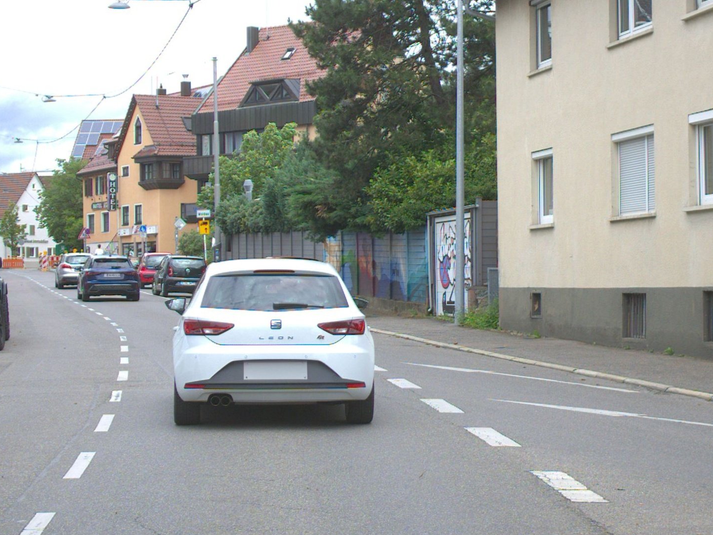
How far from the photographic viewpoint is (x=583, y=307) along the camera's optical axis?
2991cm

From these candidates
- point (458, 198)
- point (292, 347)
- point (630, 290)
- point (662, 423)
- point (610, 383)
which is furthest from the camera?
point (458, 198)

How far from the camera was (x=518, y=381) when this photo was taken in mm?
21229

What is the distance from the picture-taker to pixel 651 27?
1075 inches

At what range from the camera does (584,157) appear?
1174 inches

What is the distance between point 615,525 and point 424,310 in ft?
101

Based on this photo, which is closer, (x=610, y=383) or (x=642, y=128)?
(x=610, y=383)

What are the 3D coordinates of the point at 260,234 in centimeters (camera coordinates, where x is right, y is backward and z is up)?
(-366, -6455, 126)

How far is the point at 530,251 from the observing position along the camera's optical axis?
32.7m

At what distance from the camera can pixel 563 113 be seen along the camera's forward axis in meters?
30.8

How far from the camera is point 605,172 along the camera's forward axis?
2879cm

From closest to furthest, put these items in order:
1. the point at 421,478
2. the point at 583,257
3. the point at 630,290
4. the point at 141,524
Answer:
1. the point at 141,524
2. the point at 421,478
3. the point at 630,290
4. the point at 583,257

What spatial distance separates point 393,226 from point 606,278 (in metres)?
12.3

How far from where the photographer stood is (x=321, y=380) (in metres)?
13.7

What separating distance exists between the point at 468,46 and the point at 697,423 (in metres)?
25.4

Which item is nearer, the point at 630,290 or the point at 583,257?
the point at 630,290

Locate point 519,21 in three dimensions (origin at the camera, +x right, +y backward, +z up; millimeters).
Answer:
(3189, -33158, 4779)

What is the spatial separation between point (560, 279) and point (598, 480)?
19.8m

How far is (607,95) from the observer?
2870 cm

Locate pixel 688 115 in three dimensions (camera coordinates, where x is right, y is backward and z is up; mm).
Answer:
(4993, -25490, 2267)

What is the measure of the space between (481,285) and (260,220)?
2690 cm

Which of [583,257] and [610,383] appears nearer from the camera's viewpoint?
[610,383]

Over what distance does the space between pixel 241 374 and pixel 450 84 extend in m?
29.6
